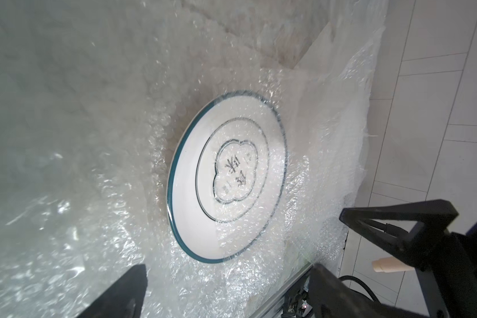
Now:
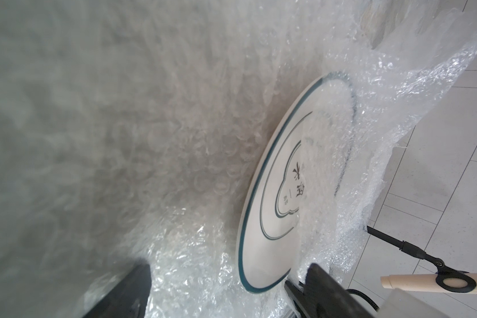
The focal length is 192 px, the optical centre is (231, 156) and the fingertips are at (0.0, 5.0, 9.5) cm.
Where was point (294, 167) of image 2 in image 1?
[225, 162]
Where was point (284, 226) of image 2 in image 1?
[232, 211]
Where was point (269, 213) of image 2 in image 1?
[209, 200]
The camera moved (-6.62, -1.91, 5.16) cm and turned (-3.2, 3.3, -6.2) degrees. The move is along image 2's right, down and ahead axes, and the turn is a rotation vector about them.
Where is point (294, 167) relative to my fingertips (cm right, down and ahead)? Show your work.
Match in image 1: (225, 162)
Lens distortion: small
With the camera's turn undone = (225, 162) rotated by (3.2, -3.3, 6.2) degrees = (214, 150)
Disparity in x = 214 - 294 = -80 px
Pixels from centre = 214 - 231 = -17 px
Depth = (focal length * move right - pixels from centre * move ahead) / disparity = (192 * (-6.62) - (-17) * 5.16) / (-80) = (-1271.04 - (-87.72)) / (-80) = -1183.32 / (-80) = 14.8 cm
Right of the camera = (x - centre x) * depth / focal length = (294 - 231) * 14.8 / 192 = 4.9 cm
Down from the camera = (y - centre y) * depth / focal length = (167 - 156) * 14.8 / 192 = 0.8 cm
From the fingertips = (right, down, depth) - fingertips = (4.9, 0.8, 14.8) - (0.0, 5.0, 9.5) = (4.9, -4.2, 5.3) cm
Would closing now pinch that exact spot? no
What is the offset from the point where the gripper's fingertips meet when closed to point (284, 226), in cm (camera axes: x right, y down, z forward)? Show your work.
Match in image 1: (232, 211)
Lens distortion: small
With the camera's turn undone = (232, 211) rotated by (3.2, -3.3, 6.2) degrees = (216, 199)
Disparity in x = 216 - 284 = -68 px
Pixels from centre = 216 - 231 = -15 px
Depth = (focal length * move right - pixels from centre * move ahead) / disparity = (192 * (-6.62) - (-15) * 5.16) / (-68) = (-1271.04 - (-77.4)) / (-68) = -1193.64 / (-68) = 17.6 cm
Right of the camera: about 4.8 cm
Down from the camera: about 6.0 cm
From the fingertips = (right, down, depth) - fingertips = (4.8, 6.0, 17.6) - (0.0, 5.0, 9.5) = (4.8, 1.0, 8.1) cm
Would closing now pinch that exact spot? no
